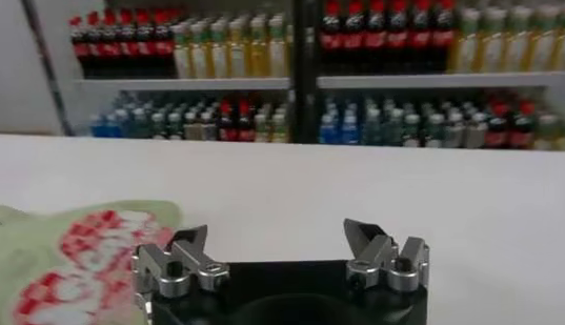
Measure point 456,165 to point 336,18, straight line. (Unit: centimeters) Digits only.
82.3

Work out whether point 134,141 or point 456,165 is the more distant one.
point 134,141

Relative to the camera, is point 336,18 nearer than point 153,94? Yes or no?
yes

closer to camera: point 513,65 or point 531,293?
point 531,293

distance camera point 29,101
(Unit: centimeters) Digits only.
221.0

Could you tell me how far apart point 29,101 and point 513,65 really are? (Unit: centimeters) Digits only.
264.1

